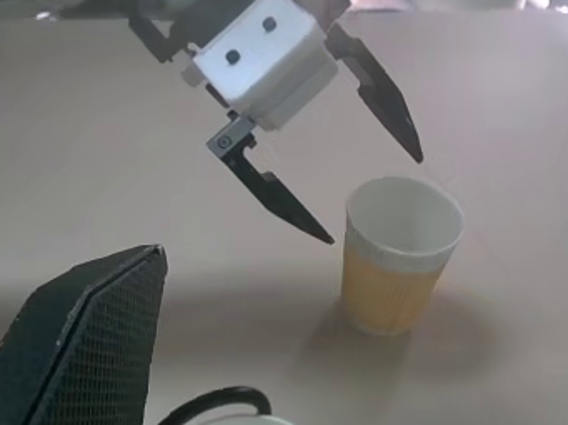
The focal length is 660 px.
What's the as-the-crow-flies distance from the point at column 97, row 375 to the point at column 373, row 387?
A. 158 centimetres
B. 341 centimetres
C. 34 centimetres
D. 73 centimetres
C
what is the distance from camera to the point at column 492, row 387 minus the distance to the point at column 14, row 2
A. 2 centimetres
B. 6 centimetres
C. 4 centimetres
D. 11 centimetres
D
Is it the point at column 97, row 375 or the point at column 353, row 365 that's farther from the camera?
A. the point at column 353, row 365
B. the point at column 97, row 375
A
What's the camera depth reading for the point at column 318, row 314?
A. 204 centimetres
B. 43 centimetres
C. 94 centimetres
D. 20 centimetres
B
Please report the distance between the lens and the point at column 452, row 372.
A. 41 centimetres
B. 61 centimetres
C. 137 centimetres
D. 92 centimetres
A
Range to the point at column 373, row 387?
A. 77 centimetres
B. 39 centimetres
B
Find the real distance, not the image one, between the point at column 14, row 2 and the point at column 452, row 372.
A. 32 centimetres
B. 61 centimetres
A
